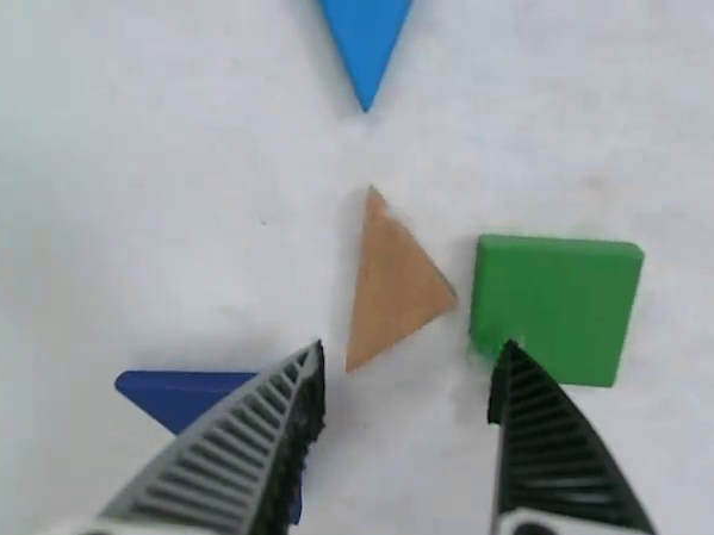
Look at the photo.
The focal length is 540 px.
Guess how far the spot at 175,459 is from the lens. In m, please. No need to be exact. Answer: The camera is 0.09 metres from the spot at 175,459.
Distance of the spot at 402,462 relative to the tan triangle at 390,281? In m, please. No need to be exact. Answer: They're about 0.06 metres apart.
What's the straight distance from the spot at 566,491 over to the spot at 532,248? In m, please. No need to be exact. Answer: My estimate is 0.05 metres.
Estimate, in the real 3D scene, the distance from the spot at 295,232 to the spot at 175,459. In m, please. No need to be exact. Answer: They're about 0.06 metres apart.
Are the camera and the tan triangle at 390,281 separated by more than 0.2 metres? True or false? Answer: False.
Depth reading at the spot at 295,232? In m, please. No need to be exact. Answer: That's 0.13 metres.
